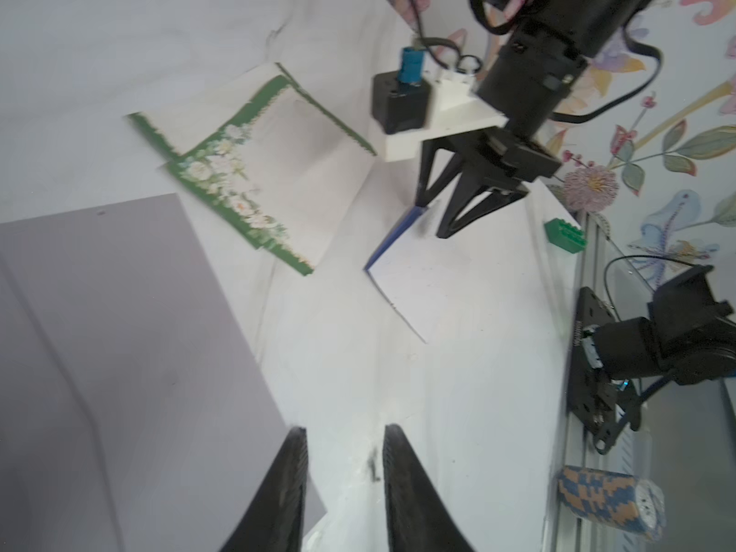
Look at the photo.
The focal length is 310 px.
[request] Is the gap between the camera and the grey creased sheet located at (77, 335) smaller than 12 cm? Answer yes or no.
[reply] No
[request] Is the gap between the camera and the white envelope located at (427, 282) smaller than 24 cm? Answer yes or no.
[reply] No
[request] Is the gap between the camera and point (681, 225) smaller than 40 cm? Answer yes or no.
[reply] No
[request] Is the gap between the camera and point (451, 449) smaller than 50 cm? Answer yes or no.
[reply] Yes
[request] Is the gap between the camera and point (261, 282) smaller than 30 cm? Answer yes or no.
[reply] Yes
